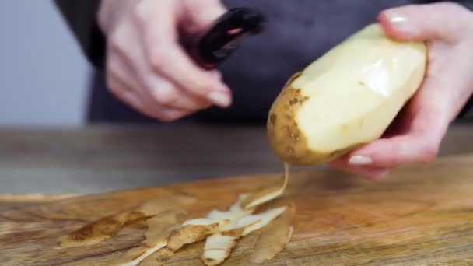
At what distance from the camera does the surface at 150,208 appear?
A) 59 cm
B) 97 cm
A
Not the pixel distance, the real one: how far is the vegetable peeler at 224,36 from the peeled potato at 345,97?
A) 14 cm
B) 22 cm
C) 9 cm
C
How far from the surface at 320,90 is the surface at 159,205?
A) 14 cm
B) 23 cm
A
